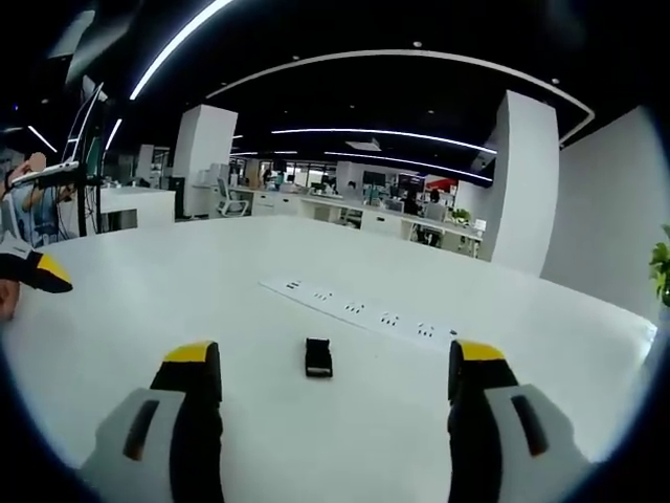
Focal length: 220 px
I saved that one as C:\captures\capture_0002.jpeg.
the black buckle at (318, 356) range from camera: 16 centimetres
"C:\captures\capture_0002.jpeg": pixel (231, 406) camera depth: 10 centimetres
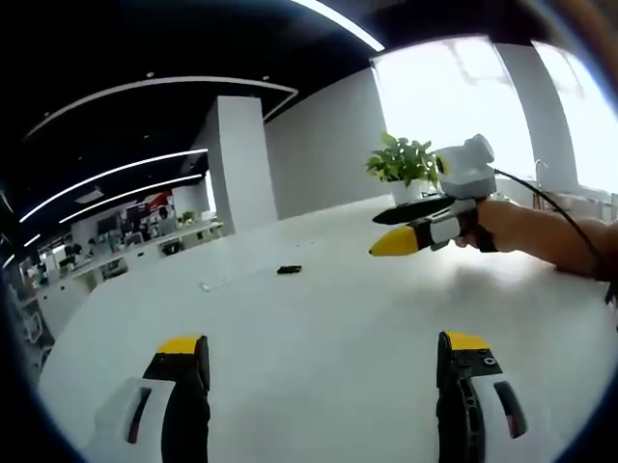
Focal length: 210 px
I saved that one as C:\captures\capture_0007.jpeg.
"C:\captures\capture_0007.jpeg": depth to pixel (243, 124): 211 centimetres
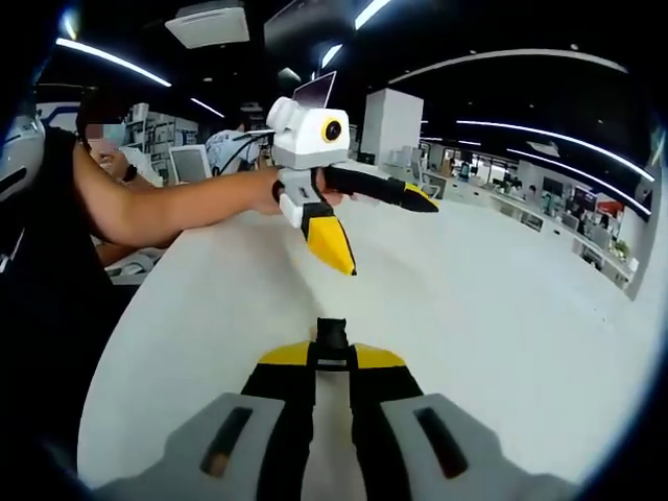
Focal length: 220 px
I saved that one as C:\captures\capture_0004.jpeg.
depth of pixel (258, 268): 23 centimetres
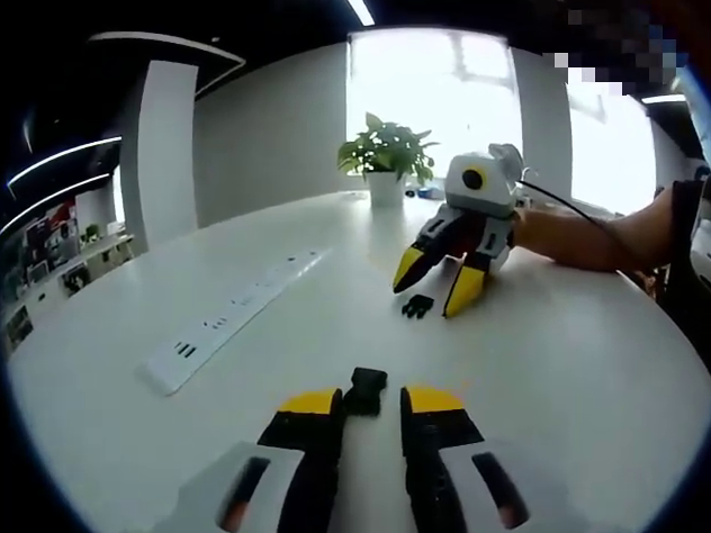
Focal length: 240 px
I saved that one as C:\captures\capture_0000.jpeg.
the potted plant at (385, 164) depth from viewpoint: 74 centimetres
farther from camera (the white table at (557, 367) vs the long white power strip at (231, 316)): the long white power strip
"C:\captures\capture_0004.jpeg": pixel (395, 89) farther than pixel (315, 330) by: 368 centimetres
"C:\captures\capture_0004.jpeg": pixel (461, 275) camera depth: 25 centimetres
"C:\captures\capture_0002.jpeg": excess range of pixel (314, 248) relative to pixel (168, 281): 26 centimetres
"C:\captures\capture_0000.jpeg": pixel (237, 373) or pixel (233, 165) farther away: pixel (233, 165)
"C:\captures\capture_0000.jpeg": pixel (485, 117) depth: 170 centimetres
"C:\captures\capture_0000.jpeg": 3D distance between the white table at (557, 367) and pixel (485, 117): 244 centimetres
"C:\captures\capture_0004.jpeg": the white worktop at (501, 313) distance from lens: 18 centimetres
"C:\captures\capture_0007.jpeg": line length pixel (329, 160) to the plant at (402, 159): 200 centimetres
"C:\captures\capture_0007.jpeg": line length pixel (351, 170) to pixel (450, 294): 250 centimetres
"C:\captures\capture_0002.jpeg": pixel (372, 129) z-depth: 388 centimetres
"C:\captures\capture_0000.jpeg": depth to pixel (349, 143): 84 centimetres
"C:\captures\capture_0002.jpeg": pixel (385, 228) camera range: 197 centimetres
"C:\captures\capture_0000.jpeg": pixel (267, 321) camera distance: 20 centimetres
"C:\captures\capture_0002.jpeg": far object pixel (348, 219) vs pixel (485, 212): pixel (485, 212)
